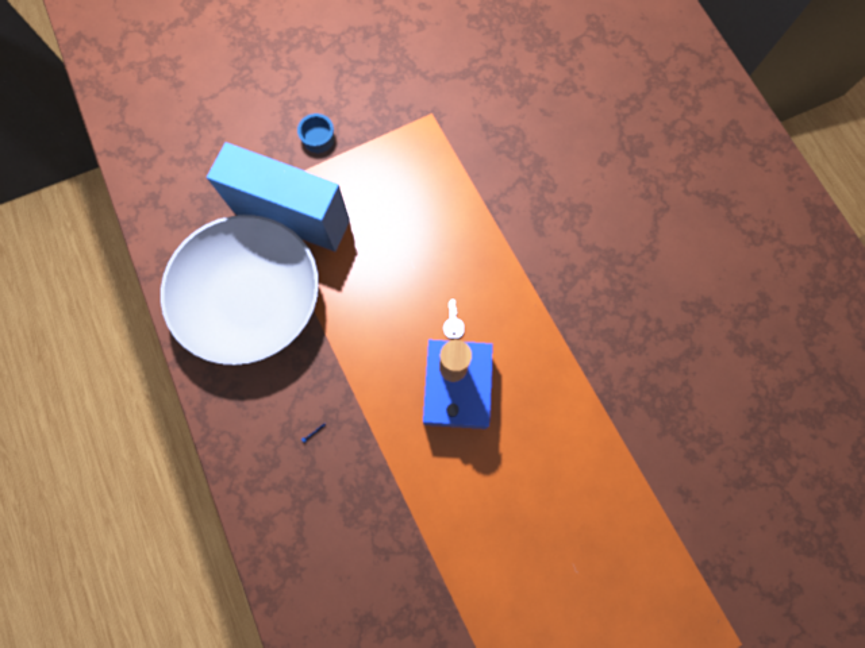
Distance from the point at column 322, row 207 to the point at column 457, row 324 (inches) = 7
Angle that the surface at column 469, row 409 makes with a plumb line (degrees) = 90
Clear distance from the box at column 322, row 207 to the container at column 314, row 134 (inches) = 2
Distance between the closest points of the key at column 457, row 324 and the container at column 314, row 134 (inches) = 9
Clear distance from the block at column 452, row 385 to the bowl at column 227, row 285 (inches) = 5
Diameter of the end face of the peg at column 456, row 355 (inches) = 1
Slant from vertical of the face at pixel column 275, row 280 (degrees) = 89
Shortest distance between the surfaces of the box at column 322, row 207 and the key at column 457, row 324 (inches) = 5
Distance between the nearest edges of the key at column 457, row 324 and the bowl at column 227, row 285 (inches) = 5
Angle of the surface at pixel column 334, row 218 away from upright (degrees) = 0
